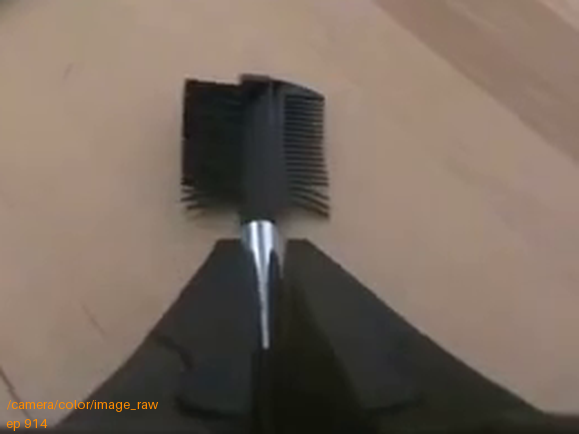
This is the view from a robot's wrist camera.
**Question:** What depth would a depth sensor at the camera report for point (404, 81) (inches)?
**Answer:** 4.0

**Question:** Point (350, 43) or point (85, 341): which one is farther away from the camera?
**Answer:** point (350, 43)

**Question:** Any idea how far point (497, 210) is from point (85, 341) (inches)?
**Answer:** 2.1

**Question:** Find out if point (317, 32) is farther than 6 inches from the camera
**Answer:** Nope

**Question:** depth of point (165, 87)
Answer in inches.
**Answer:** 3.8

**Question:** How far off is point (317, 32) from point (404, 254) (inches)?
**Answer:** 1.4

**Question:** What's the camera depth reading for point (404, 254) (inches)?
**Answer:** 3.6

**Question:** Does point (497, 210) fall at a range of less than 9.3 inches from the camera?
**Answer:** Yep

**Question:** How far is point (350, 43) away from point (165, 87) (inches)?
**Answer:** 1.1

